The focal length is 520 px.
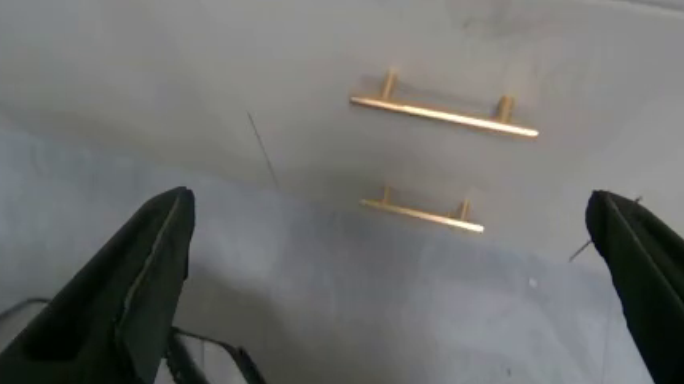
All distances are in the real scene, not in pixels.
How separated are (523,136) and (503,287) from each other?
0.41 meters

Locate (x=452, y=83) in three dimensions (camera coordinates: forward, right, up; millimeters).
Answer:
(427, 89, 88)

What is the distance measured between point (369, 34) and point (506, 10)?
104 mm

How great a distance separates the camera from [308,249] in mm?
822

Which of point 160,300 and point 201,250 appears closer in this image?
point 160,300

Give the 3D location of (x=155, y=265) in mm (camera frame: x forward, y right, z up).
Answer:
(104, -37, -15)

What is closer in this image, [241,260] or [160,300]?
[160,300]

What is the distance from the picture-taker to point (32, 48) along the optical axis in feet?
1.82

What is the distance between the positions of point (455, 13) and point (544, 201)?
29.9 cm

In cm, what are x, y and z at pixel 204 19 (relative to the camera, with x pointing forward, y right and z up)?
(43.4, -11.2, 14.0)

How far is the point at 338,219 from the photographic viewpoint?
838 millimetres

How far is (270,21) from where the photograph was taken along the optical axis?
0.41 meters

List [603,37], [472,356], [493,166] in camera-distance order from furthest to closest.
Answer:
[472,356] > [493,166] > [603,37]

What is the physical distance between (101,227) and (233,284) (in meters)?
0.25

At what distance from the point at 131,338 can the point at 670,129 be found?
439 mm

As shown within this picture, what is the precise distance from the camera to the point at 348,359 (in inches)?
29.83

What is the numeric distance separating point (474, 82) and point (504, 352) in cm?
47.3

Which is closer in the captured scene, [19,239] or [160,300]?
[160,300]

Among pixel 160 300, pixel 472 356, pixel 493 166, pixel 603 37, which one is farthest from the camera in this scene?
pixel 472 356

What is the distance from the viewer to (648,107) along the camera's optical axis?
0.39 metres

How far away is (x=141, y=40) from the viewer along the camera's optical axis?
48.7 cm

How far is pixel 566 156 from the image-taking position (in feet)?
1.58

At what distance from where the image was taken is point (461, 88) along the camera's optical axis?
1.405 ft
